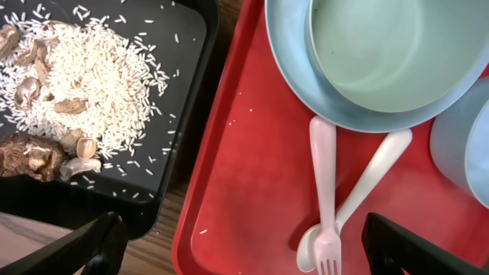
From the end effector fingertips to the fork at column 325, row 176 it is 13.5cm.
